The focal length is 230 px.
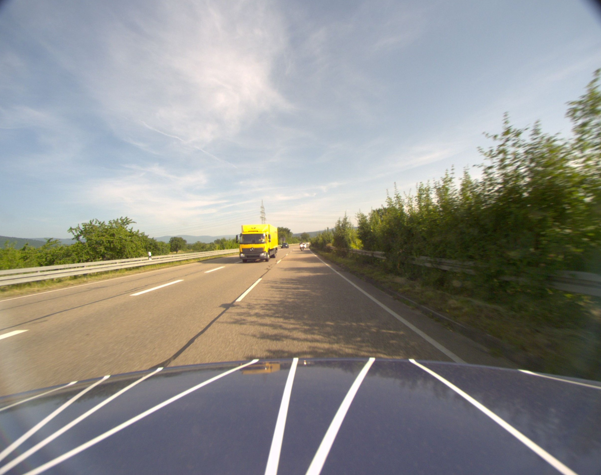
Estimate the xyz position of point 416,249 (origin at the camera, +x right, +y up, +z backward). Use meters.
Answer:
(3.51, -0.39, -6.92)

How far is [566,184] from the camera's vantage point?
11.0 ft

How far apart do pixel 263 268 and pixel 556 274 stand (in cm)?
1347

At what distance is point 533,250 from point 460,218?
1229mm

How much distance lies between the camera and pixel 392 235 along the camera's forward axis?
28.2ft

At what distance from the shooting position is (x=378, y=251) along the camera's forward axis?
10610 millimetres

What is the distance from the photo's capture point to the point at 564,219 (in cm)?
330

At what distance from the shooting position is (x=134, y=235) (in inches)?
1125

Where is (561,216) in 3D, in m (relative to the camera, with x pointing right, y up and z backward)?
(3.74, 0.29, -3.32)

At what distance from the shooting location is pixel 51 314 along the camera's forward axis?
5.85 m

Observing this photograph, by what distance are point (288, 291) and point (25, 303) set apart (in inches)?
337

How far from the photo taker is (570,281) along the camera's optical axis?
312 cm

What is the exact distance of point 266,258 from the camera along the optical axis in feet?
60.9

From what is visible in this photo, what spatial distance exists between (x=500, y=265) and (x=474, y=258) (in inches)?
17.6

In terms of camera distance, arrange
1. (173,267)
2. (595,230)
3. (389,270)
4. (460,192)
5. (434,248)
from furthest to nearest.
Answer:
(173,267) > (389,270) > (434,248) > (460,192) > (595,230)

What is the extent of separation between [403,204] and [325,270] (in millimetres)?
6652

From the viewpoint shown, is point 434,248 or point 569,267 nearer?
point 569,267

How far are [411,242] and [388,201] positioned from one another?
64.8 inches

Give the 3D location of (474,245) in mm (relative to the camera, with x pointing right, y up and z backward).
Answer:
(3459, -162, -4553)

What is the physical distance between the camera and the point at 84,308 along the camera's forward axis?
634 centimetres

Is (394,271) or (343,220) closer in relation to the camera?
(394,271)

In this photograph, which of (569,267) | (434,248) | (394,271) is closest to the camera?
(569,267)
